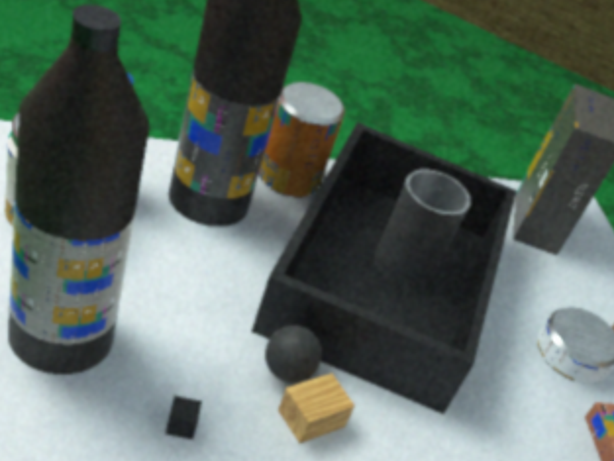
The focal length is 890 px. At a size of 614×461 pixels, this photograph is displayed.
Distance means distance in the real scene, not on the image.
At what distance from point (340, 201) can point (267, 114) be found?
0.193m

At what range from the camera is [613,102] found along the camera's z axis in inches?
40.76

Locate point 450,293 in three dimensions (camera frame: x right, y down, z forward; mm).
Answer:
(157, 68, 962)

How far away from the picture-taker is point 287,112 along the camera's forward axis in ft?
3.130

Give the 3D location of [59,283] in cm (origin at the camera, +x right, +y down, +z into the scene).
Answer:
(-18.7, 4.1, 68.5)

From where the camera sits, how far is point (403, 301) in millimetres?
932

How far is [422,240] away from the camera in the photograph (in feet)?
2.979

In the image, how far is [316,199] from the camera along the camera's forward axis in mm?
904

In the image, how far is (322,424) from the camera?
761 mm

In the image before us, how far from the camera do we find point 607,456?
0.828m

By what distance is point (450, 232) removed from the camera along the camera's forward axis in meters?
0.908

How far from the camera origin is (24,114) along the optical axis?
24.36 inches

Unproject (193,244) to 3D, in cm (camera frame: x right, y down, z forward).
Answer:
(-11.5, 1.5, 91.9)
